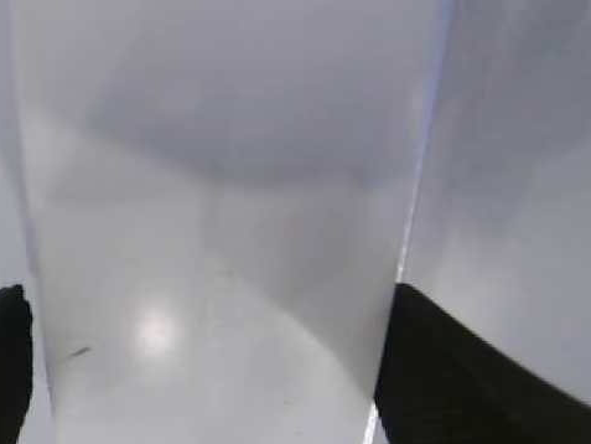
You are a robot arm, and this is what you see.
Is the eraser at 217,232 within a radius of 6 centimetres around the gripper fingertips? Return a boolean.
True
